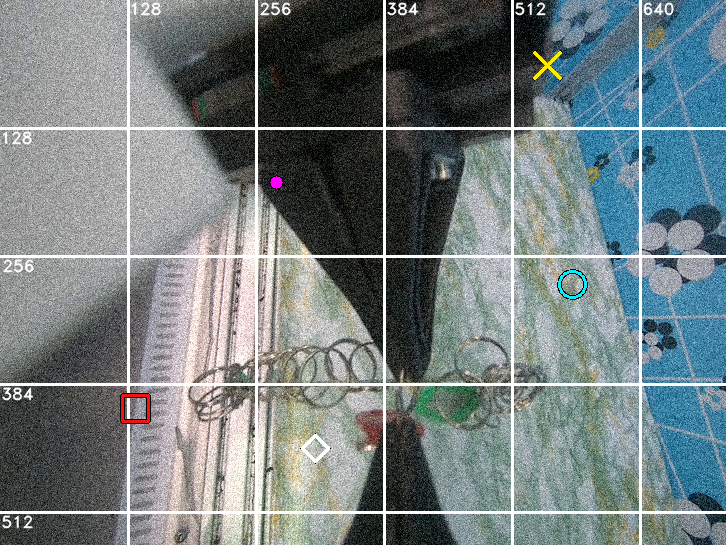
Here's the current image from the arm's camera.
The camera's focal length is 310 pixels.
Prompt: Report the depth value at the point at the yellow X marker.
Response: 0.066 m.

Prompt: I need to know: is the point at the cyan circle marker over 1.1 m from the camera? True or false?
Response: False.

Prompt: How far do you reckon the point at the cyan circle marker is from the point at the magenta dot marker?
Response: 0.673 m.

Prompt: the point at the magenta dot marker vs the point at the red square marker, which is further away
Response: The point at the red square marker.

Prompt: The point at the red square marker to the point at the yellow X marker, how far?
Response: 0.434 m.

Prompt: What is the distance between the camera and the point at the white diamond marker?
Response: 0.384 m.

